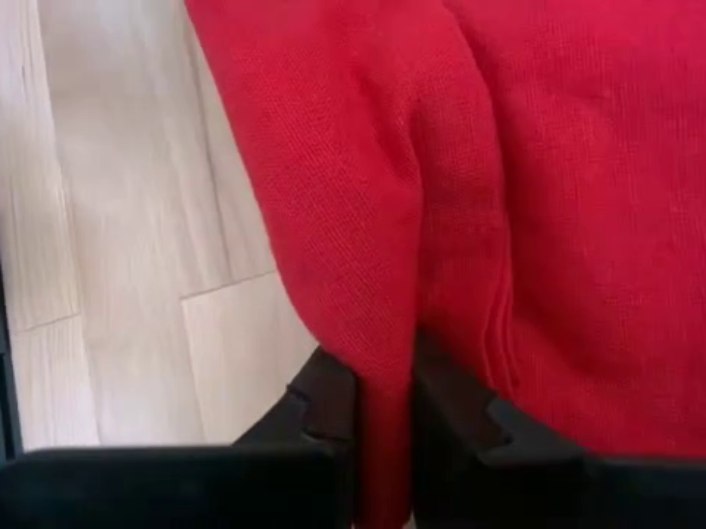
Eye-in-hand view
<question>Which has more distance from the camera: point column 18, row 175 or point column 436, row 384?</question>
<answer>Point column 18, row 175, by depth.</answer>
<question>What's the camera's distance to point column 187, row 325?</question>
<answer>That's 14.4 cm.</answer>
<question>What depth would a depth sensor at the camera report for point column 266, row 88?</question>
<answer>The depth is 10.4 cm.</answer>
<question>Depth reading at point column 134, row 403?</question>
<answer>Roughly 15.4 cm.</answer>
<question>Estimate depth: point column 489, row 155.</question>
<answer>Roughly 10.0 cm from the viewpoint.</answer>
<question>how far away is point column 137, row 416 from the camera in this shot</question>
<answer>It's about 15.4 cm away.</answer>
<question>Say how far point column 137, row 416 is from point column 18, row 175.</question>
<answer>Looks like 10.4 cm.</answer>
